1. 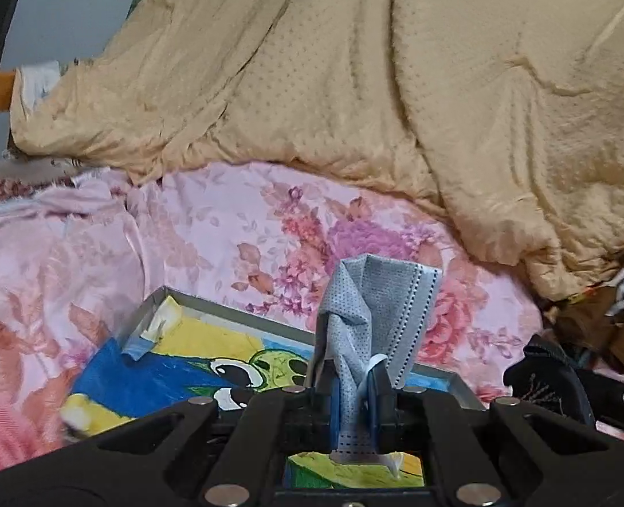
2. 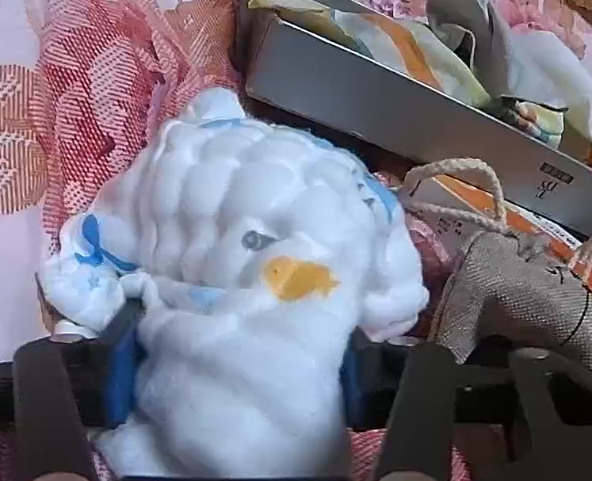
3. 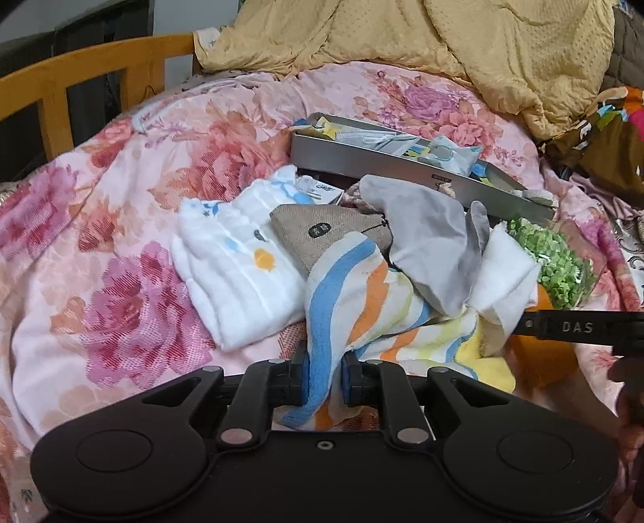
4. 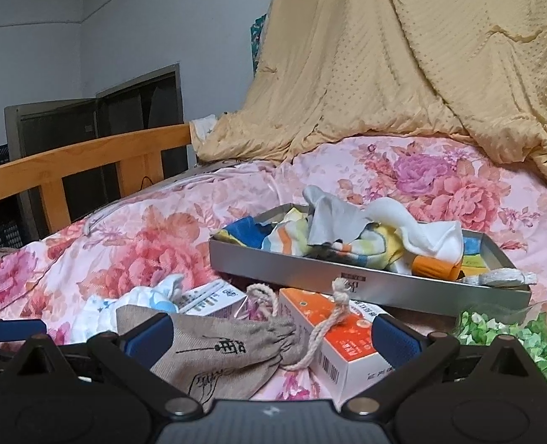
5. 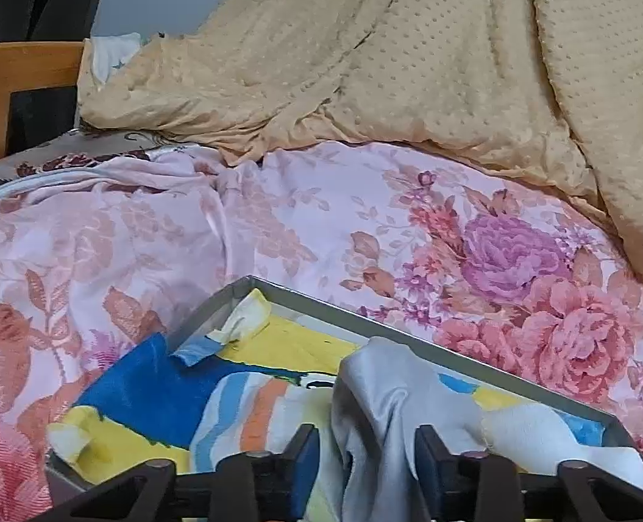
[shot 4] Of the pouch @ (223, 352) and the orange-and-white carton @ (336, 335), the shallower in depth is the pouch.
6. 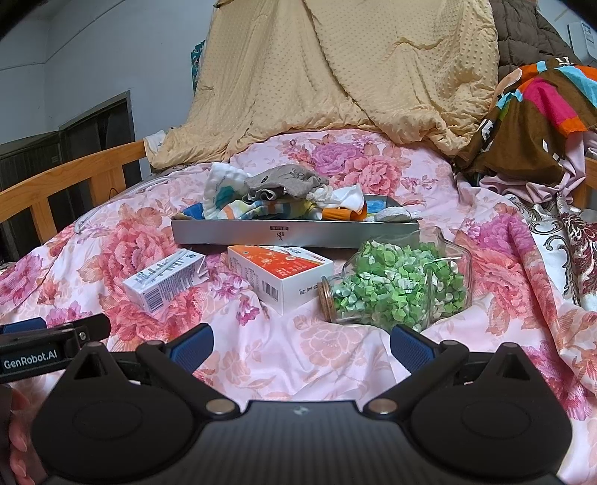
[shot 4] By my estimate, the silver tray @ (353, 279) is 276 millimetres from the camera.
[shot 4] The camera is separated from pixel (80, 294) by 276 millimetres.
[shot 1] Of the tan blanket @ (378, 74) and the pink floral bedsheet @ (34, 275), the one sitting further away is the tan blanket.
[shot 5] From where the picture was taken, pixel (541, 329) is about 419 millimetres away.
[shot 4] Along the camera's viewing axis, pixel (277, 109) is 946 millimetres out.
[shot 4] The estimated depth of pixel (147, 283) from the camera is 311 millimetres.
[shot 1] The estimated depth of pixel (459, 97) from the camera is 776 millimetres.
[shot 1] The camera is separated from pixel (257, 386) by 370 millimetres.
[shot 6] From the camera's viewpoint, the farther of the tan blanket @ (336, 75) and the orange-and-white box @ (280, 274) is the tan blanket.
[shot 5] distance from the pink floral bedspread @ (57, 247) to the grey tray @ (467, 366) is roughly 316 millimetres
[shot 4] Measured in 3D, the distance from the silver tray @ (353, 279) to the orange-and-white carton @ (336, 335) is 64 millimetres.
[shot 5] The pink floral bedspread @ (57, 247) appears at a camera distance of 250 millimetres.
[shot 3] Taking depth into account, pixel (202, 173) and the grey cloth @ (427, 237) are 192 millimetres apart.
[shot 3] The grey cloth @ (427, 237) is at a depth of 205 millimetres.
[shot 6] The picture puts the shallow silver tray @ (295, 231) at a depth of 348 millimetres.
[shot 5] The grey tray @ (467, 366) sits 351 millimetres from the camera.
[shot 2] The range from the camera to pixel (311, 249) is 131 millimetres.
